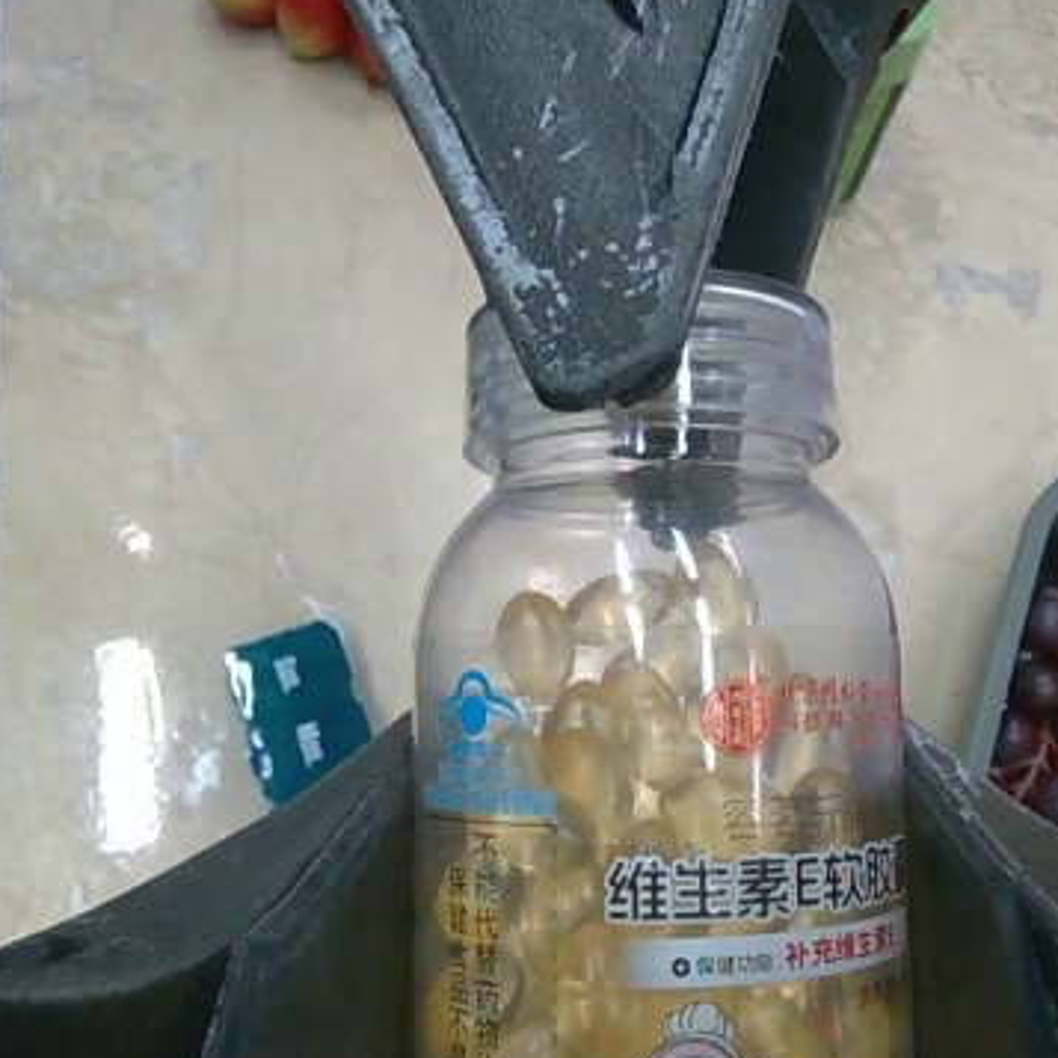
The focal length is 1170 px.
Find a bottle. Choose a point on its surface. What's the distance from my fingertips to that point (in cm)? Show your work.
Where the fingertips would meet: pixel (664, 736), depth ≈ 14.9 cm
Bottle: pixel (668, 1050), depth ≈ 9.5 cm
Ahead = object depth - fingertip depth = 9.5 - 14.9 = -5.4 cm
Right of the fingertips ≈ 0.1 cm
Down from the fingertips ≈ 1.9 cm
Distance = √(ahead² + right² + down²) = √((-5.4)² + 0.1² + 1.9²) = 5.7 cm
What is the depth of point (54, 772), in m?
0.400
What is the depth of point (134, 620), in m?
0.425
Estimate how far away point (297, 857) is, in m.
0.094
